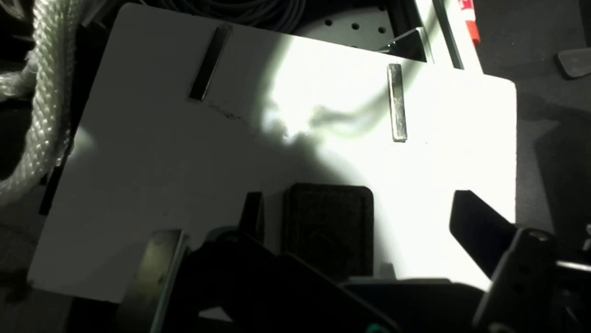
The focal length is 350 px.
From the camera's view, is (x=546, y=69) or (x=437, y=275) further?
(x=546, y=69)

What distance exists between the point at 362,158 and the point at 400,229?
0.054 meters

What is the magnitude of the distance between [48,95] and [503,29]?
40.1 centimetres

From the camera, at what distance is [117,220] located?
21.4 cm

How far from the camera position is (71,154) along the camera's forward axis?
224 millimetres

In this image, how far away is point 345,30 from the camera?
12.45 inches

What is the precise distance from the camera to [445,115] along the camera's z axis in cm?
24.8

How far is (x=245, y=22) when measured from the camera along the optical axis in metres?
0.300

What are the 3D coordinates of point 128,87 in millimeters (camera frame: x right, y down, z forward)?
(-115, -55, 238)

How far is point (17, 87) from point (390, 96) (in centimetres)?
28.6

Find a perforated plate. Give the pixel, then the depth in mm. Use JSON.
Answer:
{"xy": [342, 37], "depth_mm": 314}

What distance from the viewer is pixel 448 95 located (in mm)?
253

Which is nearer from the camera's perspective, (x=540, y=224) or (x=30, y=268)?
(x=30, y=268)

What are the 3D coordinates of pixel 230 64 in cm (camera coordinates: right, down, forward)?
(-4.7, -7.3, 24.8)

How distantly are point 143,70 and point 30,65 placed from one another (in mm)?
76

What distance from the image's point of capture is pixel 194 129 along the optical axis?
23.3cm

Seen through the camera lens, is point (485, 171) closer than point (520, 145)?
Yes

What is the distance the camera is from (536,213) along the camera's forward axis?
0.295 m
